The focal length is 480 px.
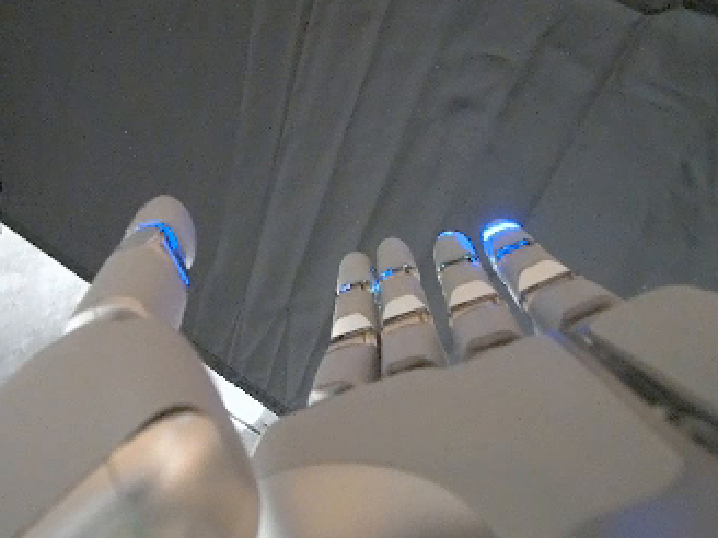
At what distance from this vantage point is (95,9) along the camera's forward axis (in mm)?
816

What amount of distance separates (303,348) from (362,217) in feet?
0.863

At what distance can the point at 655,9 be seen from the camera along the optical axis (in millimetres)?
622

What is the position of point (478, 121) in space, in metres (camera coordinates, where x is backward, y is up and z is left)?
(-0.698, 0.188, -0.158)

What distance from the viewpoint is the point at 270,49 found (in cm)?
74.1

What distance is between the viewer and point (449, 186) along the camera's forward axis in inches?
29.09

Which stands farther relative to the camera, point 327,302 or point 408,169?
point 327,302

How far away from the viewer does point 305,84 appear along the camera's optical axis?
747 millimetres

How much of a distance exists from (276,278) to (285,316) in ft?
0.221

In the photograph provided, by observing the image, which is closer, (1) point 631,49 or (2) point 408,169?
(1) point 631,49

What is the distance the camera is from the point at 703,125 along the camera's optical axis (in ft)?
2.128

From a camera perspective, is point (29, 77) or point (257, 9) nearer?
point (257, 9)

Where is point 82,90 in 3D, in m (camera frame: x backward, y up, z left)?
(-0.888, 0.331, 0.559)

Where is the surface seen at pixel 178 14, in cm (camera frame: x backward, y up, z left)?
(-76.9, 39.8, 30.8)

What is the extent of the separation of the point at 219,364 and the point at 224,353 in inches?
1.14

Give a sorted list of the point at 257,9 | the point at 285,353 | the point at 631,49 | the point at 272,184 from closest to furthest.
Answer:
1. the point at 631,49
2. the point at 257,9
3. the point at 272,184
4. the point at 285,353

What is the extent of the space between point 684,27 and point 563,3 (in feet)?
0.427

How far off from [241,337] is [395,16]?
59.4 centimetres

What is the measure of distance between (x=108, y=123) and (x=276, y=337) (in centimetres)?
51.8

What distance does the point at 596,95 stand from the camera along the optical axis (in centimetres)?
65.9

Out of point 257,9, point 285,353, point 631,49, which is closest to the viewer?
point 631,49

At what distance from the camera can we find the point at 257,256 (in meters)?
0.880

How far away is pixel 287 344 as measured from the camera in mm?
914
